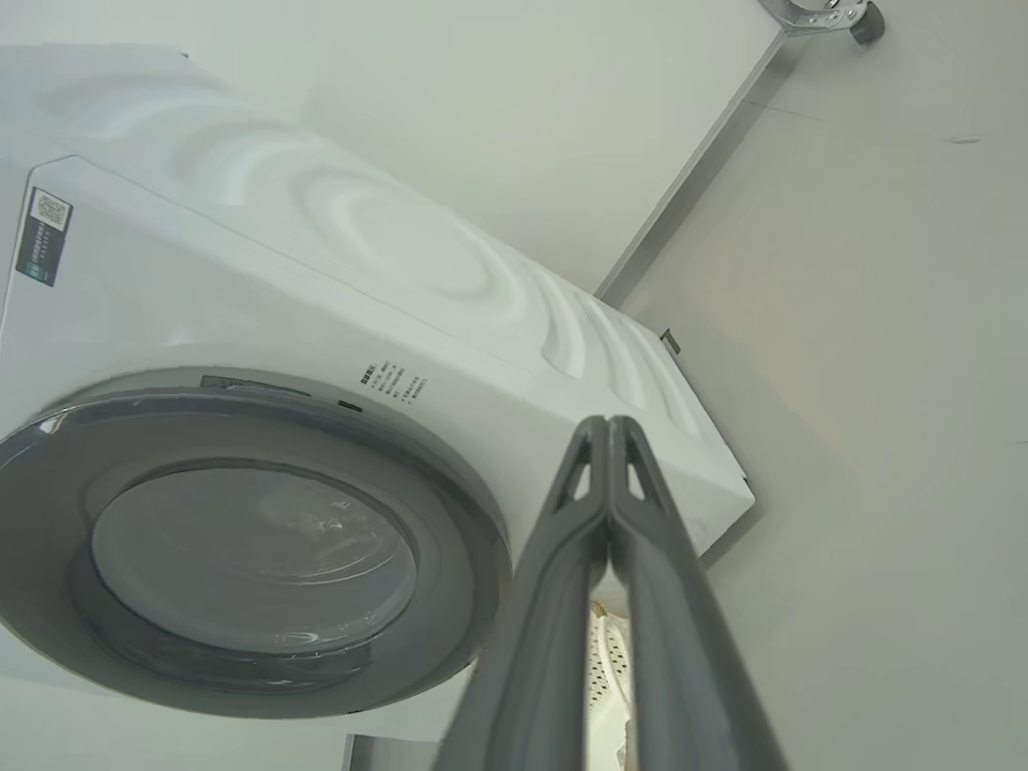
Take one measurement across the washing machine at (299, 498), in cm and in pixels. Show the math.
Actual size ≈ 69.9 cm
Edge pixels: (271, 717), (344, 152)
Apparent size = √((344 - 271)² + (717 - 152)²) = 570 px
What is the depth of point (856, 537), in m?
0.533
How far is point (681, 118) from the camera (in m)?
0.973
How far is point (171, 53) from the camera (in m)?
0.629
